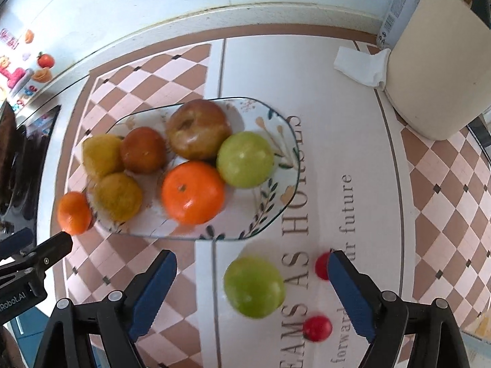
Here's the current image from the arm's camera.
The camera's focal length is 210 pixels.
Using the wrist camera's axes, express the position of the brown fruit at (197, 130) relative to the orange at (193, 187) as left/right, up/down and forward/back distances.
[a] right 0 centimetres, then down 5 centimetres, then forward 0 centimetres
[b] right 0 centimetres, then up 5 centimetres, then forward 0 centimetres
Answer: b
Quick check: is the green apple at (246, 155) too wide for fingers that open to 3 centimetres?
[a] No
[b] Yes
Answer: b
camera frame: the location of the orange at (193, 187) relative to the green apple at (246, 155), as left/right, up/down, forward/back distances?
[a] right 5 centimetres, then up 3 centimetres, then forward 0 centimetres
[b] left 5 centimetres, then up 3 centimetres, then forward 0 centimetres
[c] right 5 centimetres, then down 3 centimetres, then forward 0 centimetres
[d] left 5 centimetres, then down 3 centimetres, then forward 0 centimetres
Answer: d
